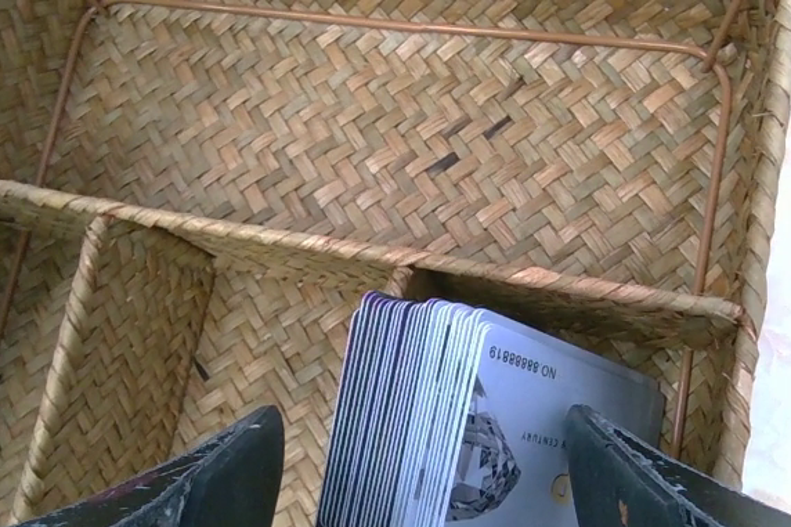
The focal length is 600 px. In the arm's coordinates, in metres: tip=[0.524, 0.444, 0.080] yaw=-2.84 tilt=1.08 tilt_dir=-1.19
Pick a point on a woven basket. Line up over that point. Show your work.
Woven basket: at (152, 176)
Spot straight below the gripper: (424, 418)
Error right in the picture ≈ -0.114 m
Error up in the picture ≈ 0.096 m
Picture right, in the arm's axes = (cos(yaw), sin(yaw)) = (cos(-2.84), sin(-2.84)) = (-0.955, -0.297)
Picture up, in the arm's axes = (-sin(yaw), cos(yaw)) = (0.297, -0.955)
Move = error right × picture right + error up × picture up = -0.114 × (-0.955, -0.297) + 0.096 × (0.297, -0.955) = (0.137, -0.058) m
Goal = tip + move = (0.524, 0.444) + (0.137, -0.058) = (0.661, 0.386) m
Distance to move = √(0.137² + (-0.058)²) = 0.149 m
Lined up to begin with (within 0.02 m)? 0.149 ≥ 0.02, so no
